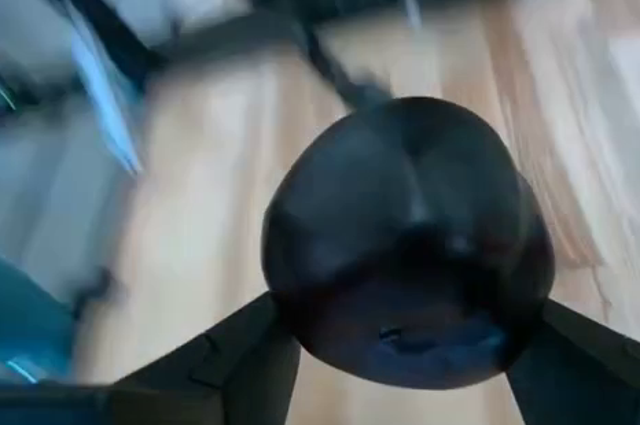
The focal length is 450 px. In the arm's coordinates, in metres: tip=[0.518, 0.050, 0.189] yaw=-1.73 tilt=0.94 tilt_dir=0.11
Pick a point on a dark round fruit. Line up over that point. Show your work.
Dark round fruit: pixel (405, 240)
Going straight down, the gripper lands at: (400, 297)
Error right in the picture ≈ 0.012 m
Error up in the picture ≈ -0.008 m, ignoring height (the point only appears above the landing spot because of the viewpoint)
Picture right, in the arm's axes = (cos(yaw), sin(yaw)) = (cos(-1.73), sin(-1.73)) = (-0.159, -0.987)
Picture up, in the arm's axes = (-sin(yaw), cos(yaw)) = (0.987, -0.159)
Move = error right · picture right + error up · picture up = 0.012 · (-0.159, -0.987) + (-0.008) · (0.987, -0.159) = (-0.010, -0.011) m
Goal = tip + move = (0.518, 0.050) + (-0.010, -0.011) = (0.508, 0.039) m
Length of the move = √((-0.010)² + (-0.011)²) = 0.015 m
Lined up before moving (within 0.02 m)? 0.015 < 0.02, so yes
